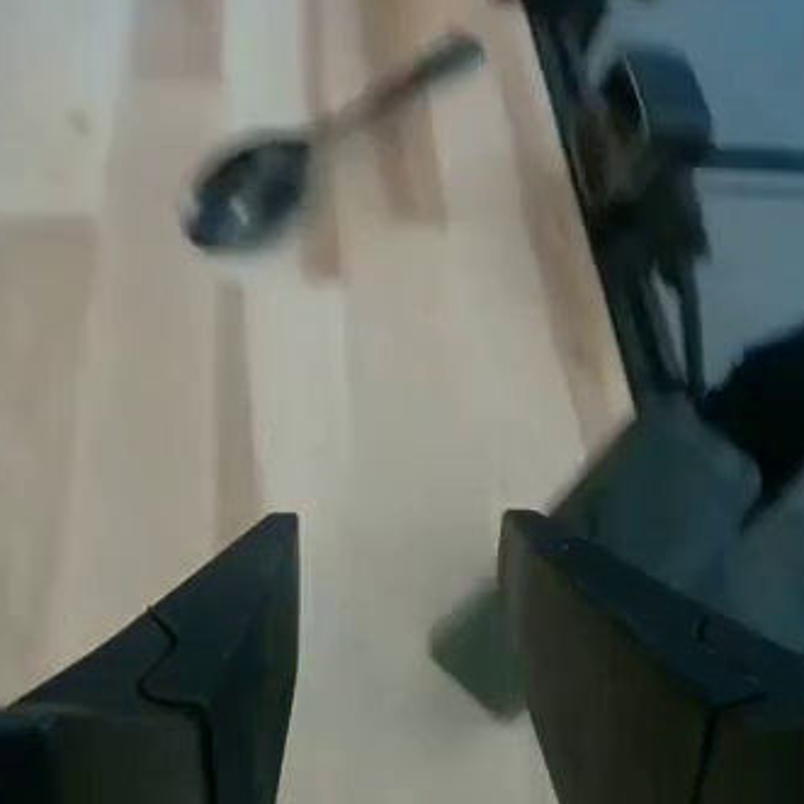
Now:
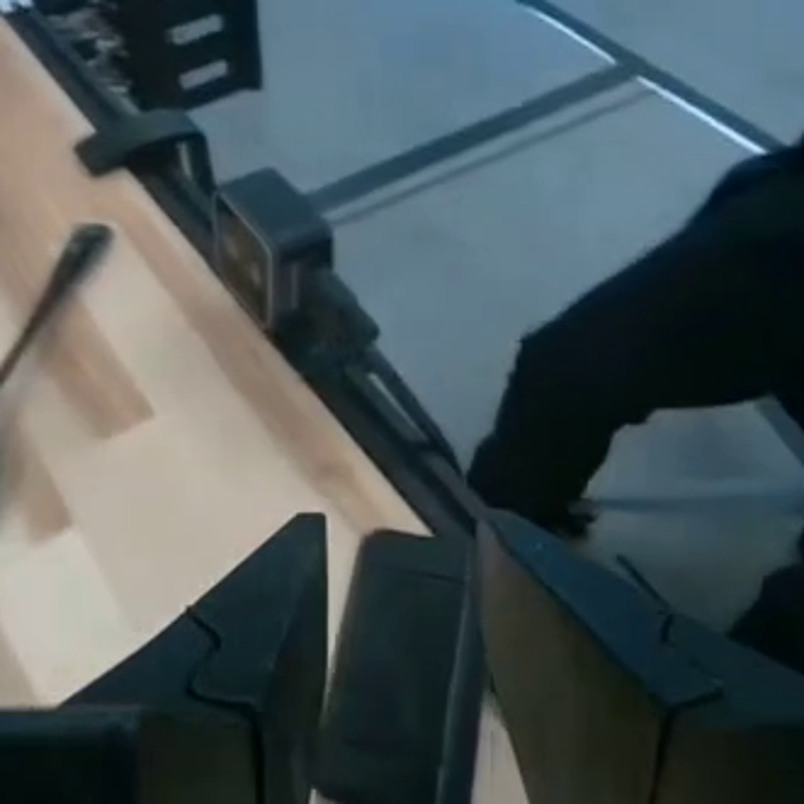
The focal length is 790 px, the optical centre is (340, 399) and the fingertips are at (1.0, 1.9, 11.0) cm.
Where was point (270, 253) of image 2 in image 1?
[647, 128]
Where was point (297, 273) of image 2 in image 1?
[656, 161]
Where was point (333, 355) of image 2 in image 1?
[645, 249]
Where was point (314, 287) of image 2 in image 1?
[668, 180]
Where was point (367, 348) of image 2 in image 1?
[683, 260]
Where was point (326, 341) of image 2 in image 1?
[646, 233]
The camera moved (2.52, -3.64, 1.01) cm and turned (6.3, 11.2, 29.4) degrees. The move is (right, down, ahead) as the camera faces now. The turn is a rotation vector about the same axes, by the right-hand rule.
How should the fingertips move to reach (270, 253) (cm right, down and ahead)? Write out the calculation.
In image 1: (647, 128)
Lens distortion: small
With the camera's turn undone = (647, 128) rotated by (-6.3, -11.2, -29.4) degrees = (342, 158)
Shift in y = 158 − 253 = -95 px
Pixels from centre = 158 − 399 = -241 px
Depth = (focal length × move down − pixels from centre × move ahead) ÷ shift = (790 × (-3.64) − (-241) × 1.01) ÷ (-95) = (-2875.6 − (-243.41)) ÷ (-95) = -2632.19 ÷ (-95) = 27.7 cm
Right of the camera = (x − centre x) × depth ÷ focal length = (270 − 340) × 27.7 ÷ 790 = -2.5 cm
Down from the camera = (y − centre y) × depth ÷ focal length = (253 − 399) × 27.7 ÷ 790 = -5.1 cm
From the fingertips = (right, down, depth) − fingertips = (-2.5, -5.1, 27.7) − (1.0, 1.9, 11.0) = (-3.5, -7.0, 16.7) cm
Between the fingers? no
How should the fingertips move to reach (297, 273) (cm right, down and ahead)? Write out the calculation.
In image 1: (656, 161)
Lens distortion: small
With the camera's turn undone = (656, 161) rotated by (-6.3, -11.2, -29.4) degrees = (365, 180)
Shift in y = 180 − 273 = -93 px
Pixels from centre = 180 − 399 = -219 px
Depth = (focal length × move down − pixels from centre × move ahead) ÷ shift = (790 × (-3.64) − (-219) × 1.01) ÷ (-93) = (-2875.6 − (-221.19)) ÷ (-93) = -2654.41 ÷ (-93) = 28.5 cm
Right of the camera = (x − centre x) × depth ÷ focal length = (297 − 340) × 28.5 ÷ 790 = -1.6 cm
Down from the camera = (y − centre y) × depth ÷ focal length = (273 − 399) × 28.5 ÷ 790 = -4.5 cm
From the fingertips = (right, down, depth) − fingertips = (-1.6, -4.5, 28.5) − (1.0, 1.9, 11.0) = (-2.6, -6.4, 17.5) cm
Between the fingers? no
